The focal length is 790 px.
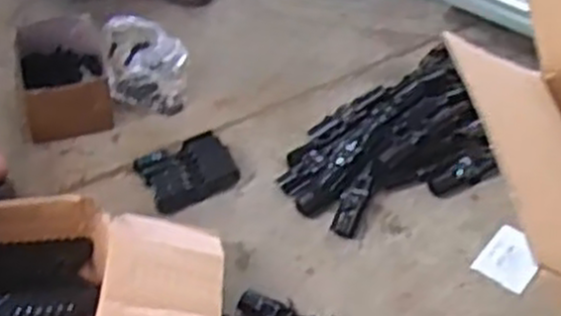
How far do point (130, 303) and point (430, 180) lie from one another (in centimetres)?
50.5

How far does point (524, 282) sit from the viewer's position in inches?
40.77

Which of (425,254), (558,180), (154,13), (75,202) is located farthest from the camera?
(154,13)

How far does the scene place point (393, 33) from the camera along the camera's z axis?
4.730ft

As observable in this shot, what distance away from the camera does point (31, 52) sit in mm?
1250

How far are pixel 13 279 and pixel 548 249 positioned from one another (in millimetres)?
629

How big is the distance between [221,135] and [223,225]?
15.9 cm

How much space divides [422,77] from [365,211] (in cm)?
22.7

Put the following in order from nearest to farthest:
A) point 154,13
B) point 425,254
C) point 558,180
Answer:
point 558,180, point 425,254, point 154,13

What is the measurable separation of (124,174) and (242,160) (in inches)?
6.84

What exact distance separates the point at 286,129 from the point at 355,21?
0.358m

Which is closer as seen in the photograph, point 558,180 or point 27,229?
point 558,180

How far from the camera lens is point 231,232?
1.085 m

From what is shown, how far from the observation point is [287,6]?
150.7cm

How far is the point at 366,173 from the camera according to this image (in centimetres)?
112.7

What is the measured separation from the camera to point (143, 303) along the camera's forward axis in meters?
0.833

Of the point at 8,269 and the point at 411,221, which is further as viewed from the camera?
the point at 411,221

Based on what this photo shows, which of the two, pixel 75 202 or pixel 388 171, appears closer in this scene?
pixel 75 202

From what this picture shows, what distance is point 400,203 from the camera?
3.720 ft

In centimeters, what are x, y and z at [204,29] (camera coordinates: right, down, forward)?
(-13.8, -23.5, 144.0)

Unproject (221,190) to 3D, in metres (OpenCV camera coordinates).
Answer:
(-0.084, 0.047, 1.128)

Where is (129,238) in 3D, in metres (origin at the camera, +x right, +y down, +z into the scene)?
(-0.175, 0.093, 0.909)

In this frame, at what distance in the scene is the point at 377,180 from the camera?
1.125 meters
